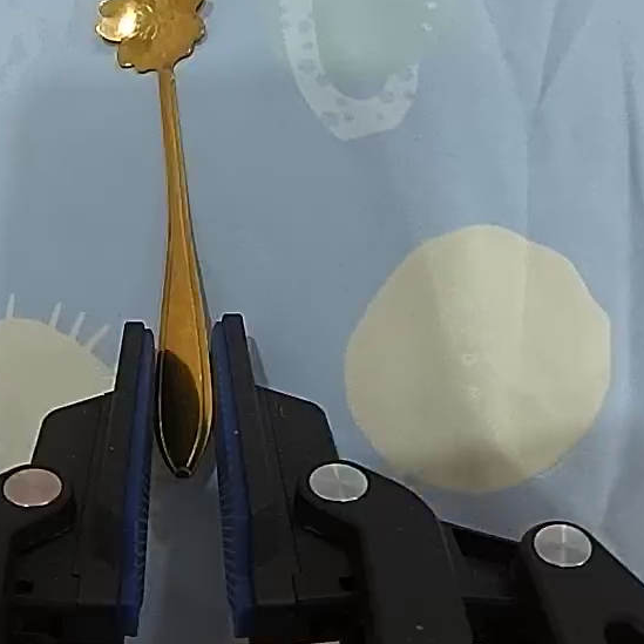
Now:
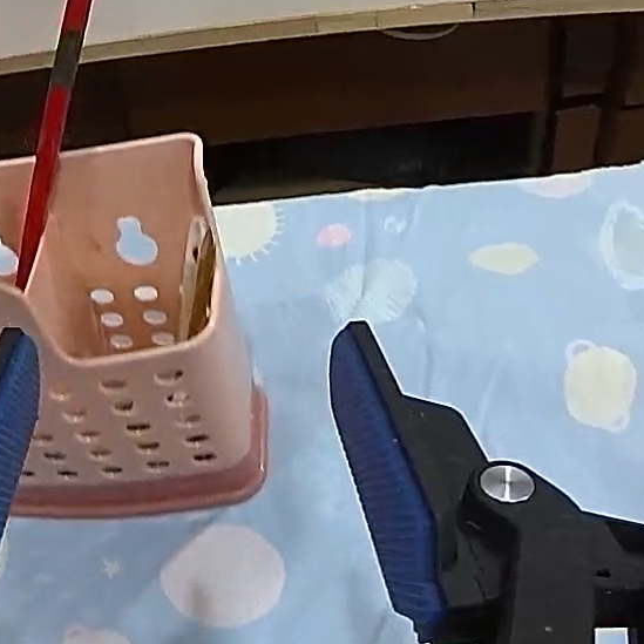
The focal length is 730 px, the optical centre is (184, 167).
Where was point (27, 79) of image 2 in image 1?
out of view
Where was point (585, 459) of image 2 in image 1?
out of view
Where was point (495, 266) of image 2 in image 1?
out of view
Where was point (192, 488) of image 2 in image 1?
out of view
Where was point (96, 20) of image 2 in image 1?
out of view
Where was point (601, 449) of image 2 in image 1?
out of view
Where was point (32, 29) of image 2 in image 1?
out of view
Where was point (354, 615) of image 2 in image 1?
out of view
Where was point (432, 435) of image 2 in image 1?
on the gripper
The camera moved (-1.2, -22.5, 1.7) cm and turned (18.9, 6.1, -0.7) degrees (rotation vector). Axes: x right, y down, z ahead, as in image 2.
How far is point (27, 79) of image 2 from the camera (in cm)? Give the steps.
Match in image 1: out of view, so can't triangulate
Estimated depth ≈ 70.7 cm
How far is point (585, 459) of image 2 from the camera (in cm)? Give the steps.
Match in image 1: out of view, so can't triangulate
Estimated depth ≈ 24.7 cm
